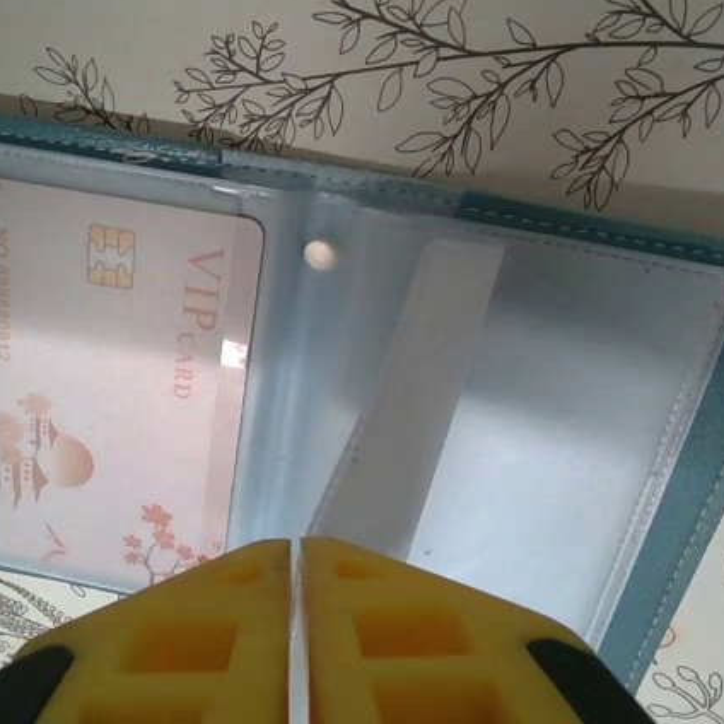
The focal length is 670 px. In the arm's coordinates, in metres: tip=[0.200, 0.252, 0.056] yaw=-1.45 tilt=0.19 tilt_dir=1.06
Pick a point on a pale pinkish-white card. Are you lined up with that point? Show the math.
Pale pinkish-white card: at (106, 381)
Going straight down, the gripper lands at: (325, 426)
Error right in the image ~ -0.043 m
Error up in the image ~ 0.009 m
Image right, in the arm's axes = (cos(yaw), sin(yaw)) = (cos(-1.45), sin(-1.45)) = (0.121, -0.993)
Image up, in the arm's axes = (-sin(yaw), cos(yaw)) = (0.993, 0.121)
Move = error right * image right + error up * image up = -0.043 * (0.121, -0.993) + 0.009 * (0.993, 0.121) = (0.004, 0.044) m
Target = tip + move = (0.200, 0.252) + (0.004, 0.044) = (0.204, 0.296) m
Length of the move = sqrt(0.004**2 + 0.044**2) = 0.044 m
Lined up (within 0.02 m)? 0.044 >= 0.02, so no
